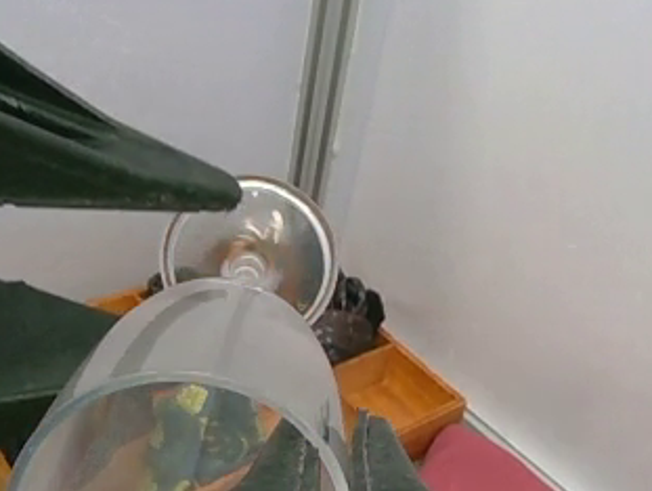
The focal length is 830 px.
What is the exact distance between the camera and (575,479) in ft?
2.213

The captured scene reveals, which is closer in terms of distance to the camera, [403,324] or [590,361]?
[590,361]

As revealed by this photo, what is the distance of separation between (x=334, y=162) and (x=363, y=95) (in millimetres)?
82

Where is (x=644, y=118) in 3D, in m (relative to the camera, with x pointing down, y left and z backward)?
(-0.086, -0.218, -0.567)

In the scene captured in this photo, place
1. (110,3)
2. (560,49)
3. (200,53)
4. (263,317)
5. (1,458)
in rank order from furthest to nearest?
(200,53)
(110,3)
(560,49)
(1,458)
(263,317)

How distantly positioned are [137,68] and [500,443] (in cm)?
44.0

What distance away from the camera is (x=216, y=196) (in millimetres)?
216

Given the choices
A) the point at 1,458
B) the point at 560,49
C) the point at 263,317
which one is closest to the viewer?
the point at 263,317

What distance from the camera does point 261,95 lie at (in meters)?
0.776

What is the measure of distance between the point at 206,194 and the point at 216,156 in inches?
22.66

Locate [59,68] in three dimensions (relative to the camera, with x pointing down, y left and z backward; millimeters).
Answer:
(-133, 202, -645)

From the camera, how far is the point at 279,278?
25.4 centimetres

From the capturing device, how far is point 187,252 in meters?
0.247

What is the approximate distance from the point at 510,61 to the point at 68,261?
0.406m

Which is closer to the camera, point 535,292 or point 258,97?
point 535,292

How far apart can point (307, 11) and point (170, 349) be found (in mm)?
652

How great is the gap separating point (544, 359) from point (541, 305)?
48 millimetres

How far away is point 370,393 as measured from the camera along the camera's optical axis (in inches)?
28.71

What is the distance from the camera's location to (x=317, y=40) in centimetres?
77.3

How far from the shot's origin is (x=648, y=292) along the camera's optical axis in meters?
0.590

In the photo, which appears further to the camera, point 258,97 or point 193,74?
point 258,97

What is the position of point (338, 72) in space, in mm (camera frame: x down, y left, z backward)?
(-159, -12, -786)

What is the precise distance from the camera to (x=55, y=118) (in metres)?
0.218
